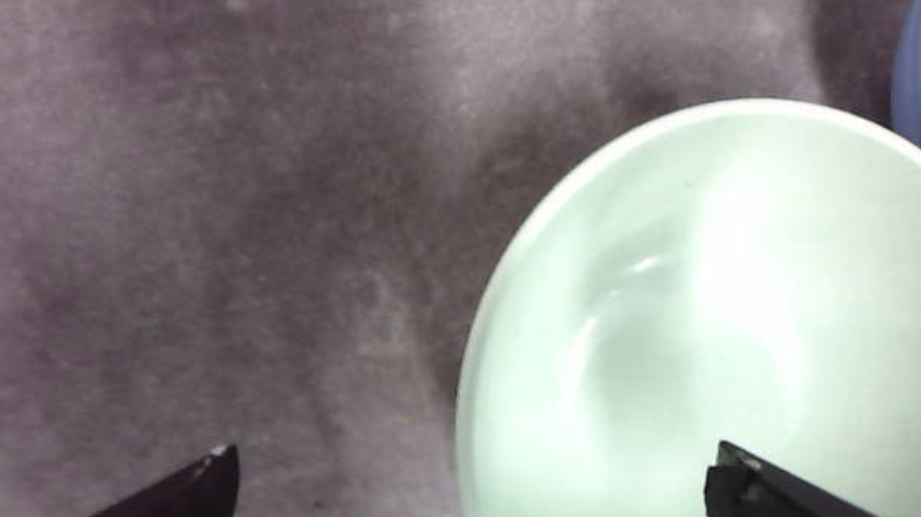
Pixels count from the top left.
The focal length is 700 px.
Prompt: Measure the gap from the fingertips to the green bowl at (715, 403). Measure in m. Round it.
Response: 0.09

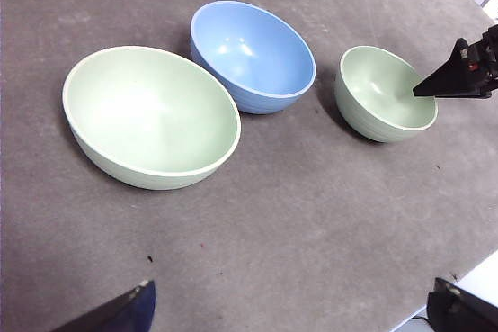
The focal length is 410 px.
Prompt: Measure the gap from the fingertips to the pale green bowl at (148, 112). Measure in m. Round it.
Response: 0.31

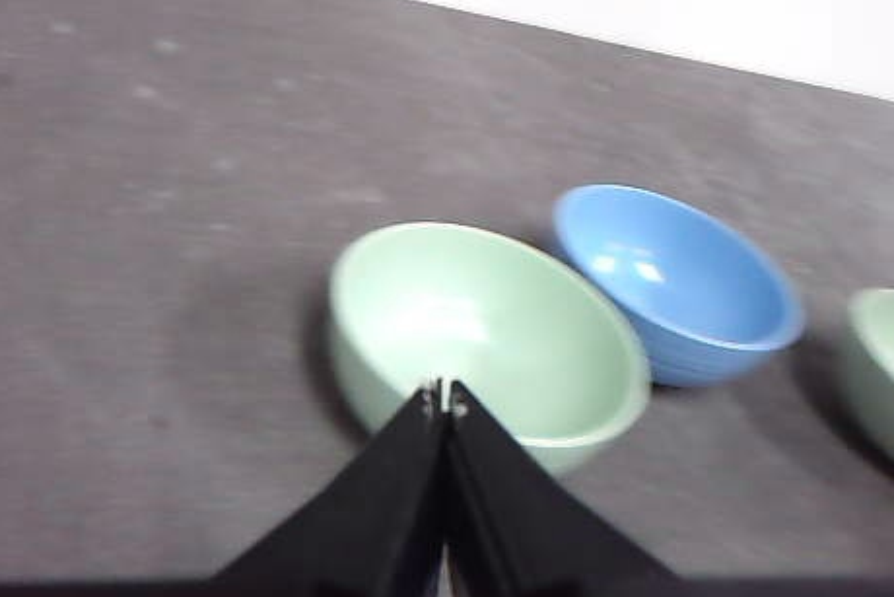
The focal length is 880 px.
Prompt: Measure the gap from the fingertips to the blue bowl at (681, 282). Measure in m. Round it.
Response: 0.42

